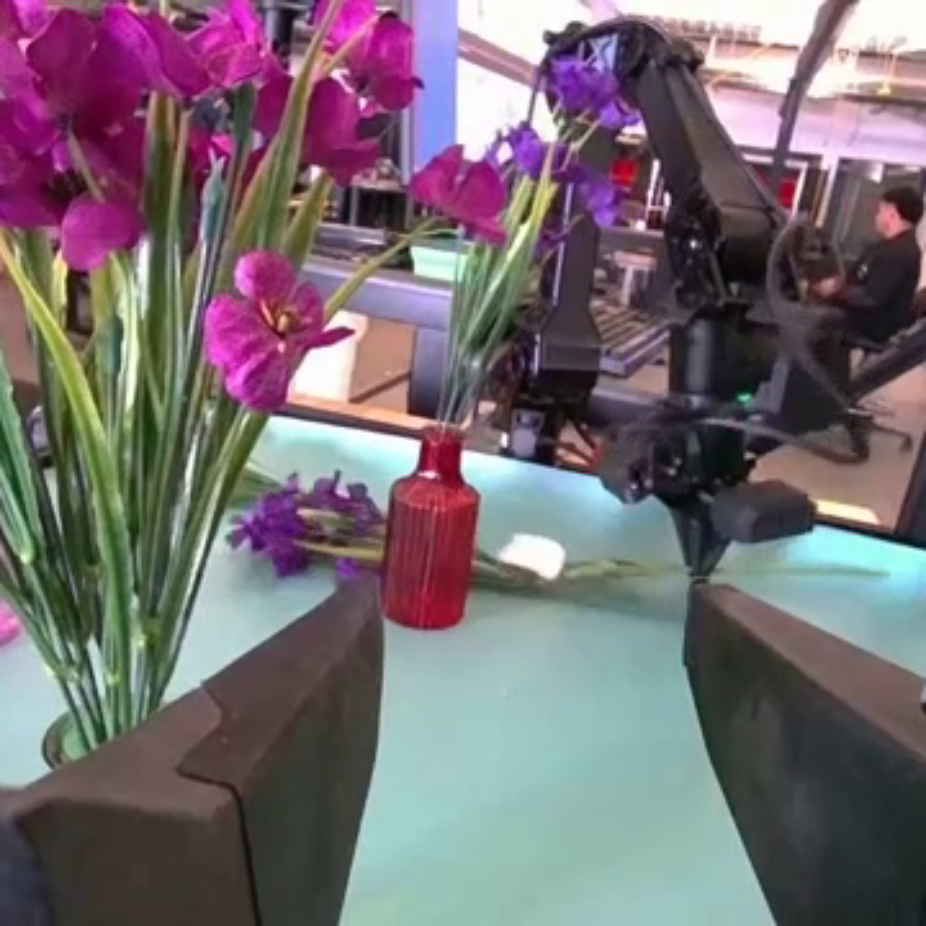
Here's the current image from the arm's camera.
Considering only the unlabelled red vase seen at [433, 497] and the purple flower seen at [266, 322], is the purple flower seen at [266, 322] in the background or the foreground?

the foreground

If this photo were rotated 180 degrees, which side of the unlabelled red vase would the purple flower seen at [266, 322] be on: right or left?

right

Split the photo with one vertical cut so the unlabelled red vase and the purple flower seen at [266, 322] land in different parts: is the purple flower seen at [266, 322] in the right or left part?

left

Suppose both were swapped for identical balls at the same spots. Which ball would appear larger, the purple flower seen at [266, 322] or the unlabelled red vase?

the purple flower

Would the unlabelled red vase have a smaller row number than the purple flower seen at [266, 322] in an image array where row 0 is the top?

no

